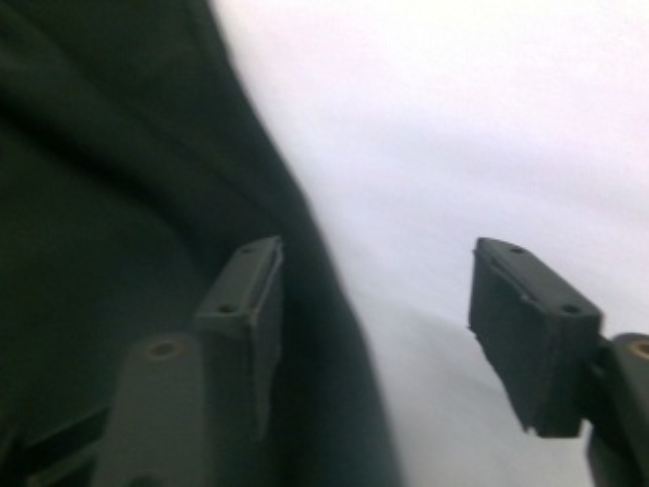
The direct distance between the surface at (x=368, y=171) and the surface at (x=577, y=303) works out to 10.3 cm.
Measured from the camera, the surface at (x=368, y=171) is 16.5 cm away.
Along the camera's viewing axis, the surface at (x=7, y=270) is 16.9 cm out.
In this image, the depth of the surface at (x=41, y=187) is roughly 18.6 cm.
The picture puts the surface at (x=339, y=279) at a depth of 14.5 cm.
